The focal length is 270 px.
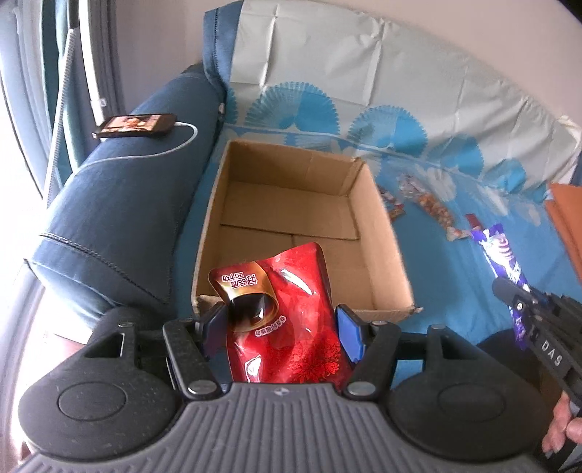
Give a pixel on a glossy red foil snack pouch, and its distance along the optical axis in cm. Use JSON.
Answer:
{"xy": [291, 317], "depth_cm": 14.4}

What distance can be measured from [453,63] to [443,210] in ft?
1.627

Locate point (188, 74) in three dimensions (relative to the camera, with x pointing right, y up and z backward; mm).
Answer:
(-286, 503, -663)

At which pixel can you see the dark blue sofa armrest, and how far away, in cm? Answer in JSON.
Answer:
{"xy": [120, 203], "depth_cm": 32.4}

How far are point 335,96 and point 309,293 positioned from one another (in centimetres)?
72.1

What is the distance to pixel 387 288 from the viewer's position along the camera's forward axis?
398 millimetres

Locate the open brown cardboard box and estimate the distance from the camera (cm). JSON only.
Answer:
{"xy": [378, 233], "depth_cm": 45.0}

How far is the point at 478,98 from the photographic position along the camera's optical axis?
64.8 centimetres

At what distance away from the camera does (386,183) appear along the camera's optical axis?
0.707 m

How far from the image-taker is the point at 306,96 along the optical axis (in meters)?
0.692

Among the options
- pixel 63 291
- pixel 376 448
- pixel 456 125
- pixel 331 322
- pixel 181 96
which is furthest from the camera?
pixel 456 125

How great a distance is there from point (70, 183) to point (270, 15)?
0.646 meters

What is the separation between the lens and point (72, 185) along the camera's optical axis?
1.018 ft

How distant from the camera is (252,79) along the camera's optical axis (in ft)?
2.147

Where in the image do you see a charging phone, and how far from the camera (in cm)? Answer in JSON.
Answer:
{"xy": [136, 124], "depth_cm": 41.7}

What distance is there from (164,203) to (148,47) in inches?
30.63

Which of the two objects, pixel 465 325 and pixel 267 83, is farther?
pixel 267 83

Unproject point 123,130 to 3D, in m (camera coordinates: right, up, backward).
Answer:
(-0.293, 0.206, -0.402)

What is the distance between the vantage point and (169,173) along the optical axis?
1.368ft

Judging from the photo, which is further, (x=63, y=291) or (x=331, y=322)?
(x=63, y=291)

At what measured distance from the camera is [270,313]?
0.144 metres
